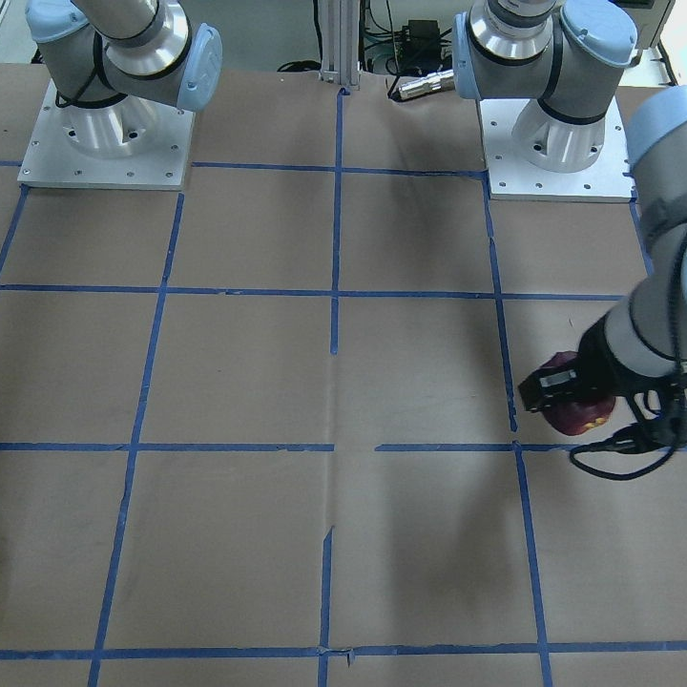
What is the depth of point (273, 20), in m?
2.326
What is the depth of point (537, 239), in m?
1.038
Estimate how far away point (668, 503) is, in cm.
83.5
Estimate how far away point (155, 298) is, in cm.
95.1
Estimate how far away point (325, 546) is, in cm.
79.4
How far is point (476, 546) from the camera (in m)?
0.797
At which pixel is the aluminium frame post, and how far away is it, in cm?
(339, 19), 109.0 cm
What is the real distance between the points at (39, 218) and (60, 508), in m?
0.467
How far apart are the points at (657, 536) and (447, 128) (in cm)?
73.5
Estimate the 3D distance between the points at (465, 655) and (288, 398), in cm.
37.9
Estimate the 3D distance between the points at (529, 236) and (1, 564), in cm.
83.7
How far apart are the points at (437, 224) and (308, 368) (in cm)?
32.2
